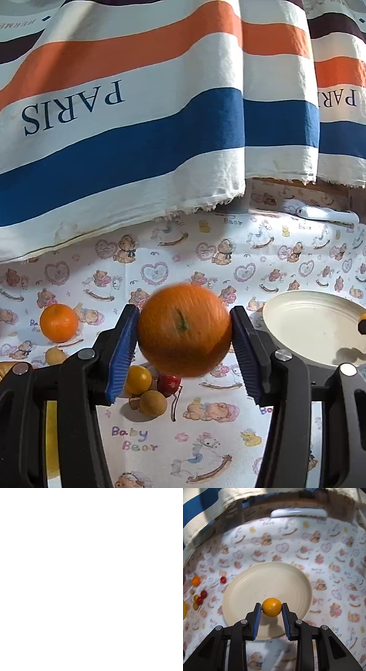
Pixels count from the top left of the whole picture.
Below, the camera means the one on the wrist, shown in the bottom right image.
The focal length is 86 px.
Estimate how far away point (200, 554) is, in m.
0.237
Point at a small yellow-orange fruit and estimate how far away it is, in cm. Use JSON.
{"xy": [271, 607], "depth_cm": 11.2}
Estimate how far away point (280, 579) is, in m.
0.211
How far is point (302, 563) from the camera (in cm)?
24.1
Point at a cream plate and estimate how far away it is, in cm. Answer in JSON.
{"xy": [260, 586], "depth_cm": 20.8}
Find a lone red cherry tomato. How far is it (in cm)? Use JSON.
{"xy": [223, 579], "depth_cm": 24.8}
